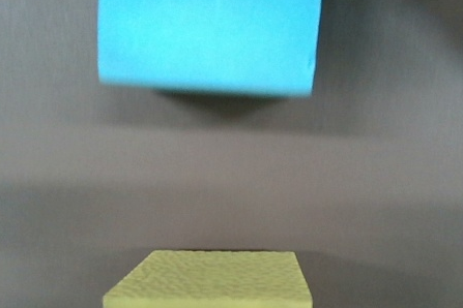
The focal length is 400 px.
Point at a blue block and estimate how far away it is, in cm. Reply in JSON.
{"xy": [187, 26], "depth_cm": 11.2}
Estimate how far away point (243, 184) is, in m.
0.179
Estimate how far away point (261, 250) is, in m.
0.185
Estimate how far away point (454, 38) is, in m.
0.164
